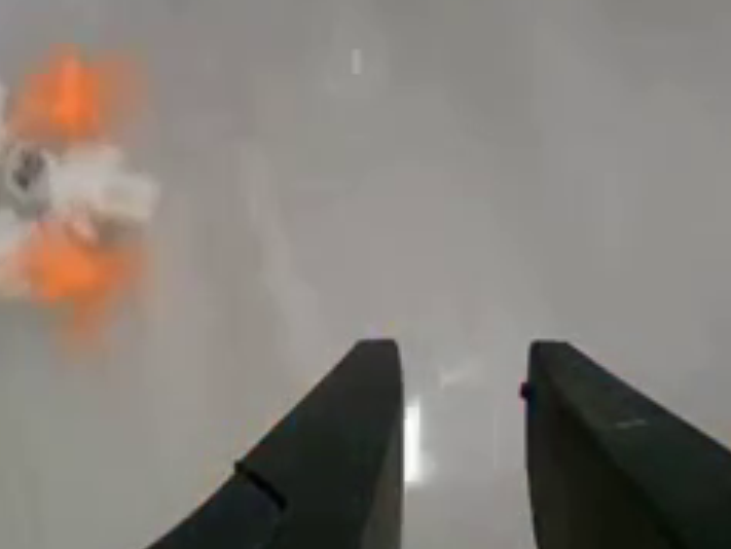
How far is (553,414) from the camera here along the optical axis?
0.304 feet

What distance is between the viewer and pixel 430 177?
0.699 ft

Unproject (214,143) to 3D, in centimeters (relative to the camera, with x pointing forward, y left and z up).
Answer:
(22.6, 3.4, 3.0)

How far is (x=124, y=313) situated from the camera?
224 millimetres

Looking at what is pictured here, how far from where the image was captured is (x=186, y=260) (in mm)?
223

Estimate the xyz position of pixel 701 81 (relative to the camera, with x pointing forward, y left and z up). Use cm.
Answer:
(20.3, -6.9, 4.0)

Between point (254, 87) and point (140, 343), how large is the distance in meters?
0.063

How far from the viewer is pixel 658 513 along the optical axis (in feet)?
0.231

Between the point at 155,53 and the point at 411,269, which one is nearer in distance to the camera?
the point at 411,269

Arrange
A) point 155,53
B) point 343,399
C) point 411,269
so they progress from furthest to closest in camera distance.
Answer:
point 155,53 → point 411,269 → point 343,399

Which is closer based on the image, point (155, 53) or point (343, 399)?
point (343, 399)

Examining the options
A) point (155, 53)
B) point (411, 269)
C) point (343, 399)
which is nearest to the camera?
point (343, 399)

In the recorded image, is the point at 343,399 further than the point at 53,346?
No

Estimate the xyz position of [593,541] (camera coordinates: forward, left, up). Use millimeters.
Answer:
(84, -19, -22)

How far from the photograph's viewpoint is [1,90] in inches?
9.52

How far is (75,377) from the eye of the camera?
224mm

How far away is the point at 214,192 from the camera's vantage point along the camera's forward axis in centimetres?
22.4

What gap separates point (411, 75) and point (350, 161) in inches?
0.92

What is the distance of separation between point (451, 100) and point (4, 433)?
0.123 metres

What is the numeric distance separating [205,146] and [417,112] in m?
0.049

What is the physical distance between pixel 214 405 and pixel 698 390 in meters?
0.099

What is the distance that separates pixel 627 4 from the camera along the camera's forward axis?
209mm

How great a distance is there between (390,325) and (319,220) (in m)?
0.028
